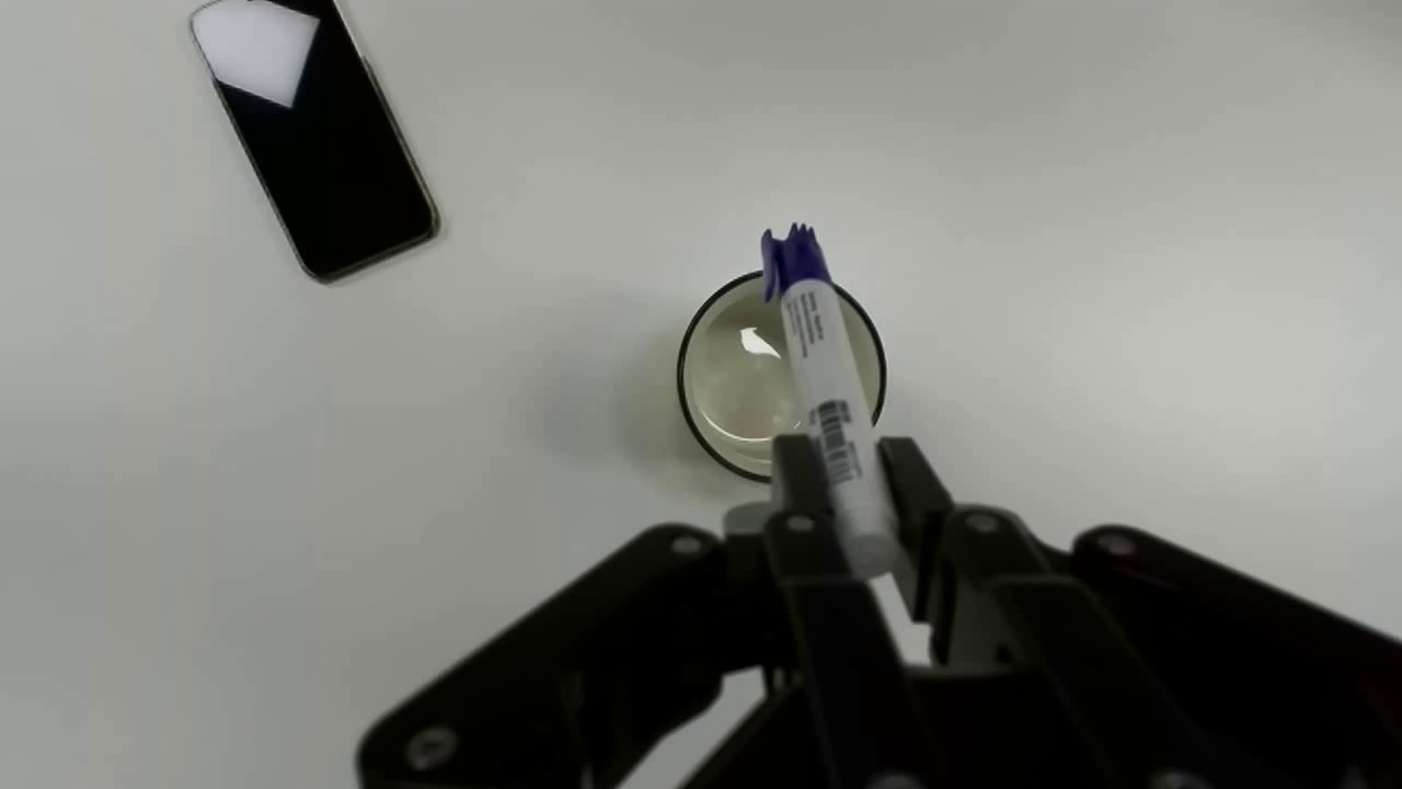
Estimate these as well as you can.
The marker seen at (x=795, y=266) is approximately 13 millimetres in width.
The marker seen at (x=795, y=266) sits 203 millimetres from the camera.
